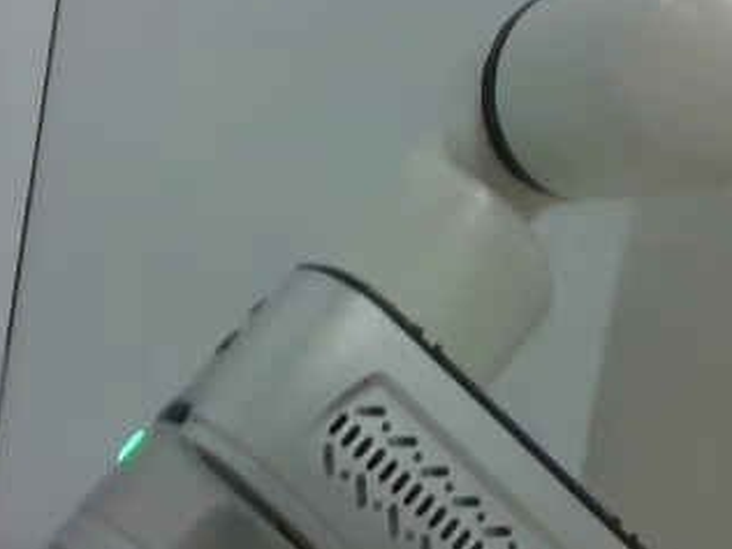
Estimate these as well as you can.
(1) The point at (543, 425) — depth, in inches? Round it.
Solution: 36 inches
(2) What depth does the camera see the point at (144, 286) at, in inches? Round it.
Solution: 36 inches
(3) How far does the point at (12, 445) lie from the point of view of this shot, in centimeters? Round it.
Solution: 93 centimeters
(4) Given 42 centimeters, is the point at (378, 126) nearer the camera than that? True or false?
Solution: false
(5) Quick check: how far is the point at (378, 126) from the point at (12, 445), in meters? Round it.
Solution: 0.32 meters
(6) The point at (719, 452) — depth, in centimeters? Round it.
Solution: 196 centimeters
